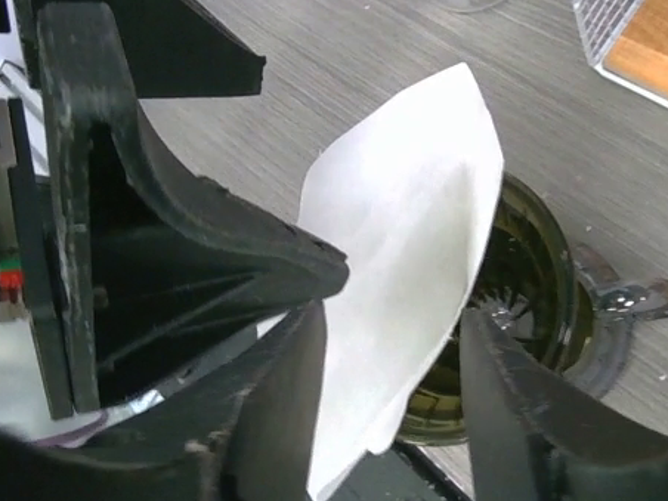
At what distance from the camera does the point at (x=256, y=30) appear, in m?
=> The depth is 0.532 metres.
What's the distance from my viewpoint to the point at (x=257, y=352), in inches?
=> Maybe 4.5 inches.
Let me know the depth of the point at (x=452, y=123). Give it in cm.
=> That's 19.4 centimetres.
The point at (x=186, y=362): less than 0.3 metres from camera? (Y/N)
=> Y.
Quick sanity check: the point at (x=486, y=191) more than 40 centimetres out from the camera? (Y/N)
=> N.
